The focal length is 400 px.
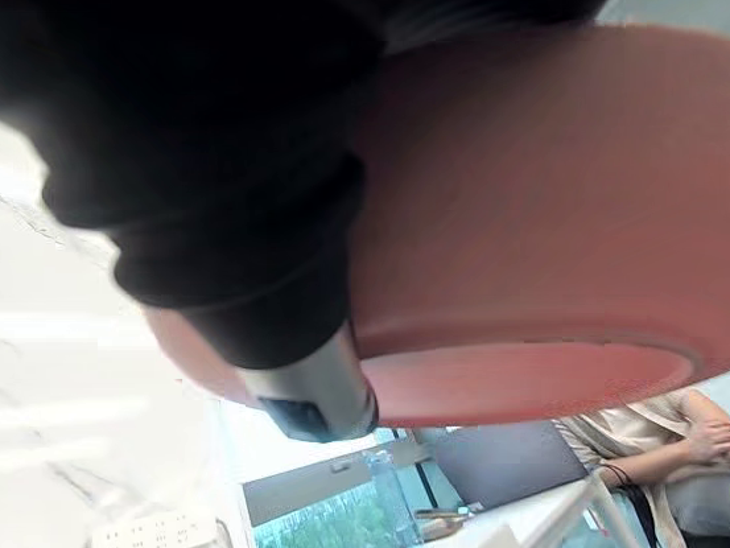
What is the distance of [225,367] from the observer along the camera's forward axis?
11.9cm

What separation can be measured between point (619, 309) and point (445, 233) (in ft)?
0.138

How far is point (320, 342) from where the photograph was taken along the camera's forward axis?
75 millimetres

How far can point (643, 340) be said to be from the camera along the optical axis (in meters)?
0.101

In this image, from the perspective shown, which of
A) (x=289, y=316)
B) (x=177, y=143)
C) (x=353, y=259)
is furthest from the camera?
(x=353, y=259)

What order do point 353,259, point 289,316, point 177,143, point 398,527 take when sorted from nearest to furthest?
1. point 177,143
2. point 289,316
3. point 353,259
4. point 398,527

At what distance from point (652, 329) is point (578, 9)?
7.0cm

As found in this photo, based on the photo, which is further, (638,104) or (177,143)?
(638,104)

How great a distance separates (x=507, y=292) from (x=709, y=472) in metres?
1.437

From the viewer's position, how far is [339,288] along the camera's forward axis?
7.4cm

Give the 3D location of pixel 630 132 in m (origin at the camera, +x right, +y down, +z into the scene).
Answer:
(0.050, -0.027, 0.081)

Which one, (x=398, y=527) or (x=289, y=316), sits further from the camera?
(x=398, y=527)

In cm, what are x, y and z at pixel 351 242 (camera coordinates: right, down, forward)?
(-0.3, -0.7, 8.4)

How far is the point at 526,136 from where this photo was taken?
0.269 feet

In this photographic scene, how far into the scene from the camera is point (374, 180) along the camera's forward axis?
0.284 ft

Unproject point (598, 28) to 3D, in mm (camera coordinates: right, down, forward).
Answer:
(43, -45, 78)

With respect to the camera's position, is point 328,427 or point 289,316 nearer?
point 289,316

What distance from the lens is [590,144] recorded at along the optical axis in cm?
8.1

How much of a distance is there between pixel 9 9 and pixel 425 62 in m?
0.069

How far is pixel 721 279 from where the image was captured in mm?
91

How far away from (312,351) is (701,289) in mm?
87

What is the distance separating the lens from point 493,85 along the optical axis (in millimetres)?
81

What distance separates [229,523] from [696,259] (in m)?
0.934
